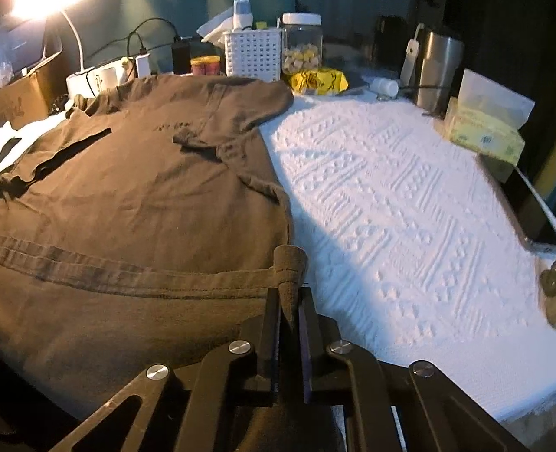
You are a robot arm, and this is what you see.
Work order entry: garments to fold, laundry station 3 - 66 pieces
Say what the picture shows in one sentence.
The picture shows a brown piece of clothing laid out on a white textured surface in front of a gripper, with various household items along the back.
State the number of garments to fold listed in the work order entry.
The work order lists 66 pieces to fold.
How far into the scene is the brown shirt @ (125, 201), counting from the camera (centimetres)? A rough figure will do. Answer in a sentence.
The brown shirt @ (125, 201) sits about 22 cm away.
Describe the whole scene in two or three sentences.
A brown garment lies spread over a white textured surface, with part of it bunched up near the dark gripper fingers at the bottom of the view. Along the far edge are assorted items, including a clear jar with a white lid, a white perforated basket, a crumpled yellow wrapper and a metallic cylindrical container. Cables and a bright light are visible toward the upper left.
